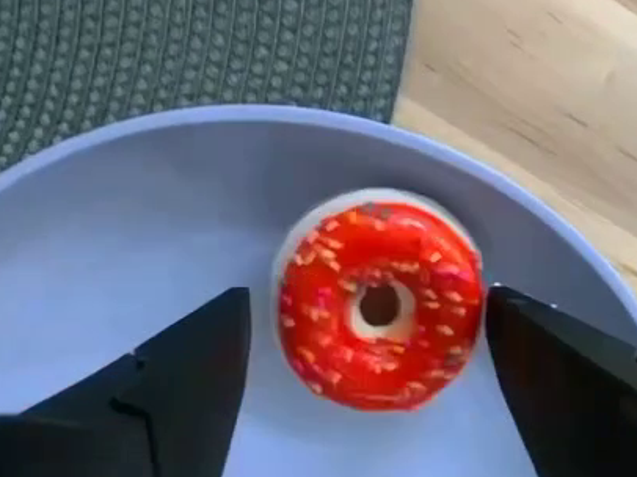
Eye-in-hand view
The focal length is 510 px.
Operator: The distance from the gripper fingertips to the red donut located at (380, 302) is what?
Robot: Right now, the red donut located at (380, 302) is 0.4cm from the gripper tips.
